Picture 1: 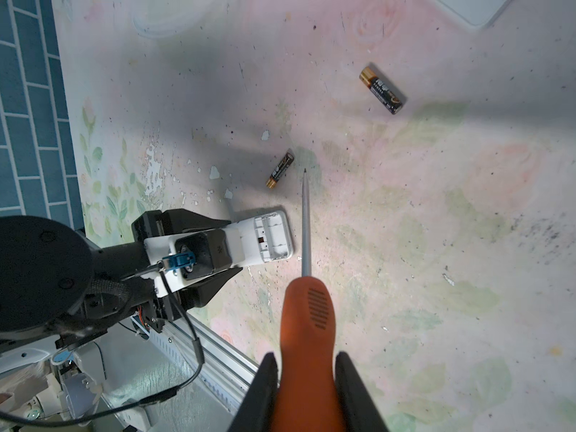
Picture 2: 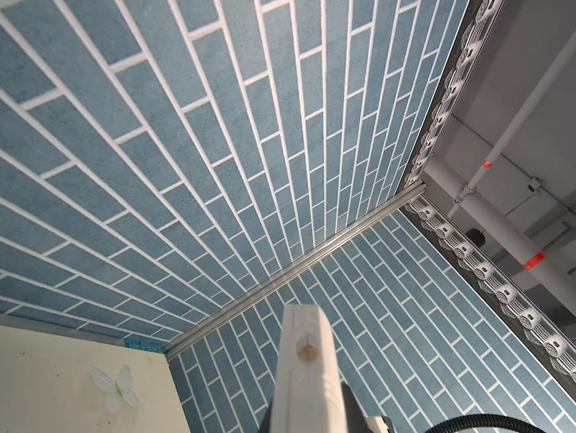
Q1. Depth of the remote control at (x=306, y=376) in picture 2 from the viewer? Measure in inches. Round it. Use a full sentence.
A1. The remote control at (x=306, y=376) in picture 2 sits about 3 inches away.

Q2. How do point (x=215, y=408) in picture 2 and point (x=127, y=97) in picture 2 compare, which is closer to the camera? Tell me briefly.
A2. I'd say point (x=127, y=97) in picture 2.

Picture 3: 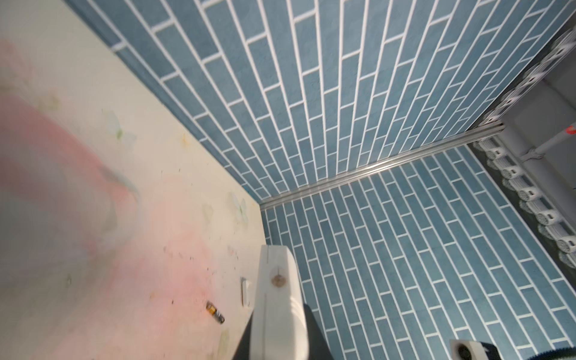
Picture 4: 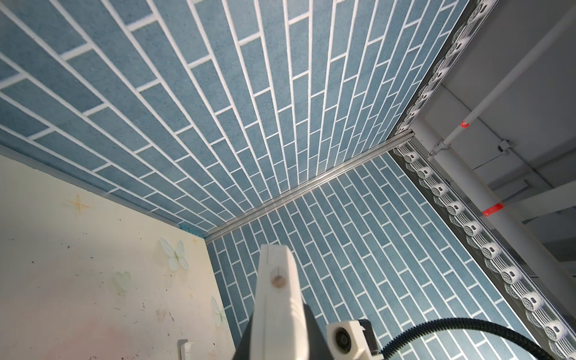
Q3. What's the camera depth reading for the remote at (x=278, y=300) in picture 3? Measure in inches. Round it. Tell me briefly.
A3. Approximately 3 inches.

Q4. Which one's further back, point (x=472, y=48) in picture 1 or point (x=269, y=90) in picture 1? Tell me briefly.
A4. Point (x=269, y=90) in picture 1 is further away.

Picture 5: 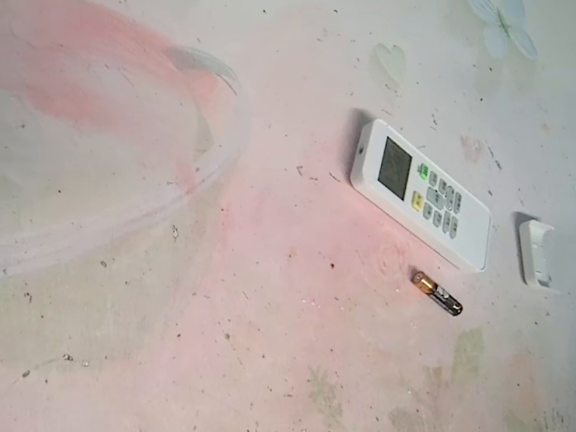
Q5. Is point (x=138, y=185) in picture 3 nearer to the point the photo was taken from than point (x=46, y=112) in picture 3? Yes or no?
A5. No

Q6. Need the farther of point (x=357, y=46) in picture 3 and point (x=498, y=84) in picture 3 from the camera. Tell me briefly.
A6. The more distant is point (x=498, y=84) in picture 3.

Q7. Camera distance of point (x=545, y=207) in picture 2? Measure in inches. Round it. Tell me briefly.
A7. Close to 92 inches.

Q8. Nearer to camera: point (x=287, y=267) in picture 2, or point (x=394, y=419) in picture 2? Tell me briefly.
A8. Closer: point (x=394, y=419) in picture 2

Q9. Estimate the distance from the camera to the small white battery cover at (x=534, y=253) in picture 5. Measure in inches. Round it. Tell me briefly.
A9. 21 inches.

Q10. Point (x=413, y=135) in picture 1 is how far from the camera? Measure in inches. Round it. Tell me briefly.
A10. The depth is 8 inches.

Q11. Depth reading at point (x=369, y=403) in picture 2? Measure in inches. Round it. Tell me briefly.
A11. Estimated at 25 inches.

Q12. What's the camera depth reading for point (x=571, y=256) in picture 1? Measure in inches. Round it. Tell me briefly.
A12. That's 6 inches.

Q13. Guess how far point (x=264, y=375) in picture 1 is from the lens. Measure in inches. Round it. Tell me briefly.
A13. About 3 inches.

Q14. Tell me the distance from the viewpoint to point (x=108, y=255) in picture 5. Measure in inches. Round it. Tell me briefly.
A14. About 11 inches from the camera.

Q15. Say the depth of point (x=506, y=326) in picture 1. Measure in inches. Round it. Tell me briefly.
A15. It's roughly 7 inches from the lens.

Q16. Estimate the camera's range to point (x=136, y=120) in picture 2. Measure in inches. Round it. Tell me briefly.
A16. I'd say 13 inches.

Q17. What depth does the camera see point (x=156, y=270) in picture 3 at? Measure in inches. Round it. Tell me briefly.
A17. Somewhere near 10 inches.

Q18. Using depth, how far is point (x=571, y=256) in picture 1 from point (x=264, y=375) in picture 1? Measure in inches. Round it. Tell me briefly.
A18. Best guess: 9 inches.

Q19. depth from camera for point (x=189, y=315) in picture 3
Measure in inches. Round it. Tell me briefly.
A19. 11 inches, roughly.

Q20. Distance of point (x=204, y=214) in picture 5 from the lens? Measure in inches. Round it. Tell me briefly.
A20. Close to 13 inches.

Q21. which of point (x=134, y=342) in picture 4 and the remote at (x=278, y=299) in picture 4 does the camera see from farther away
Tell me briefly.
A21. It's point (x=134, y=342) in picture 4.

